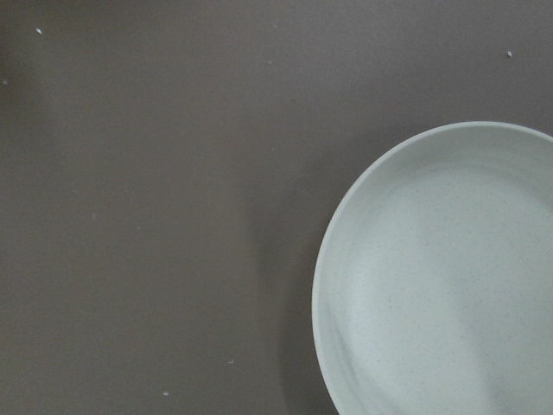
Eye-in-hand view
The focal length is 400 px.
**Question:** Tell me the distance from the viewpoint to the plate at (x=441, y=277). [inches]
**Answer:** The camera is 9.1 in from the plate at (x=441, y=277).

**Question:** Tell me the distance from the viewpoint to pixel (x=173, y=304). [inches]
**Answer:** The camera is 8.4 in from pixel (x=173, y=304).

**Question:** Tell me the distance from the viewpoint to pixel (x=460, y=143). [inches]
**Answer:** The camera is 9.2 in from pixel (x=460, y=143).

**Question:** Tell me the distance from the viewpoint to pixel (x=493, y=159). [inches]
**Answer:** The camera is 9.4 in from pixel (x=493, y=159).

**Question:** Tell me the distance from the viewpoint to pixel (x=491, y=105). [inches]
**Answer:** The camera is 10.0 in from pixel (x=491, y=105).

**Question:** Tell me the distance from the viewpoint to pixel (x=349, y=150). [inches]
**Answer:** The camera is 9.4 in from pixel (x=349, y=150).

